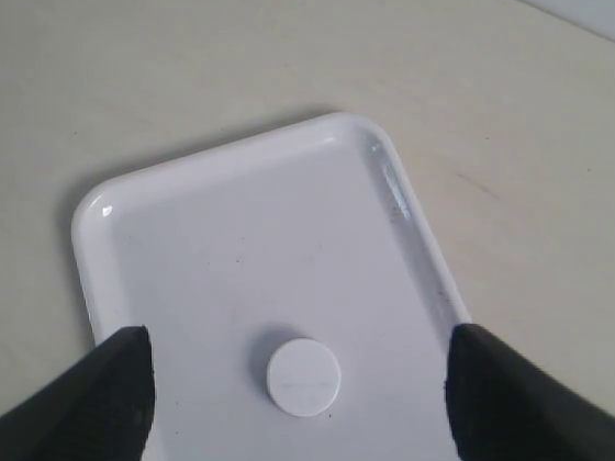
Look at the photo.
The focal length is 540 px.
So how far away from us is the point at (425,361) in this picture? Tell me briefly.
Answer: Somewhere near 0.310m.
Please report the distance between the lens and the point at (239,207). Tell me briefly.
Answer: About 0.327m.
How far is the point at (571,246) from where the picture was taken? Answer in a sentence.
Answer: The camera is 0.335m from the point at (571,246).
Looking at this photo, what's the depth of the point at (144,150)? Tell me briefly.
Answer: Close to 0.335m.
